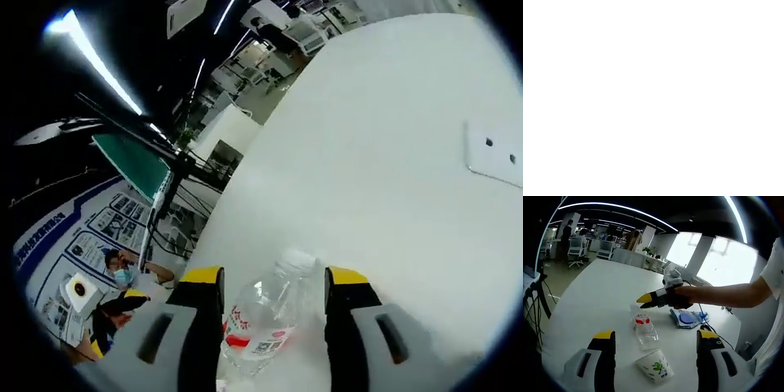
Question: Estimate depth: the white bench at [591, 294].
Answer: 0.320 m.

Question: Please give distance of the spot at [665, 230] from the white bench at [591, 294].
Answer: 5.991 m.

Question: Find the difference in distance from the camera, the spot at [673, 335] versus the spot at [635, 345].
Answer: 0.090 m.

